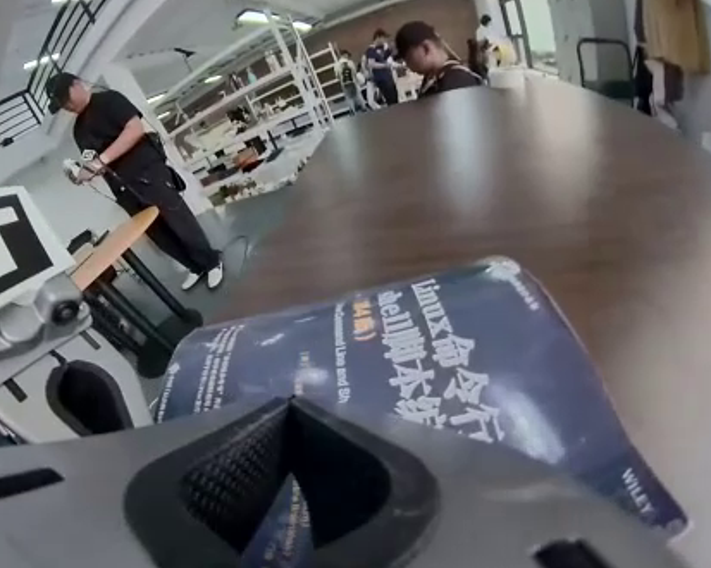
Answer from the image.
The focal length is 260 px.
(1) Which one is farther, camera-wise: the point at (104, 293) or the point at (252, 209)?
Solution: the point at (252, 209)
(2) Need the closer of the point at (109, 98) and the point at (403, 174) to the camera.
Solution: the point at (403, 174)
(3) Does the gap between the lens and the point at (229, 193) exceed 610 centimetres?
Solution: nope
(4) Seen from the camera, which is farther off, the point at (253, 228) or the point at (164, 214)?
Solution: the point at (253, 228)
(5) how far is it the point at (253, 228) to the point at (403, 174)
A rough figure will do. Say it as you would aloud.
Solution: two hundred thirty-four centimetres
